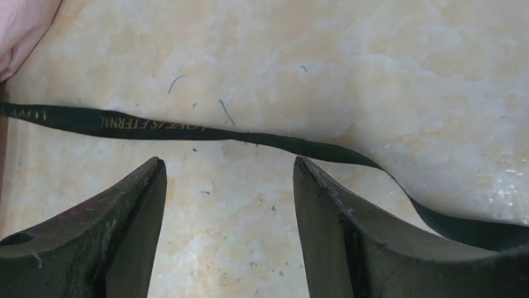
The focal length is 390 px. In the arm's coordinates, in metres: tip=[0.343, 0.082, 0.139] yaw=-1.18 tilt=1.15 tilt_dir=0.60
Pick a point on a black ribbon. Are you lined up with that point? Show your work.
Black ribbon: at (494, 236)
Where the gripper would land if lowered straight down: (308, 181)
Offset right in the image ≈ 0.106 m
Offset up in the image ≈ -0.033 m
Image right, in the arm's axes = (cos(yaw), sin(yaw)) = (cos(-1.18), sin(-1.18)) = (0.381, -0.925)
Image up, in the arm's axes = (-sin(yaw), cos(yaw)) = (0.925, 0.381)
Move = offset right × image right + offset up × image up = 0.106 × (0.381, -0.925) + (-0.033) × (0.925, 0.381) = (0.010, -0.111) m
New position = tip + move = (0.343, 0.082) + (0.010, -0.111) = (0.353, -0.029) m
Distance to move = √(0.010² + (-0.111)²) = 0.111 m
Lined up (within 0.02 m)? 0.111 ≥ 0.02, so no
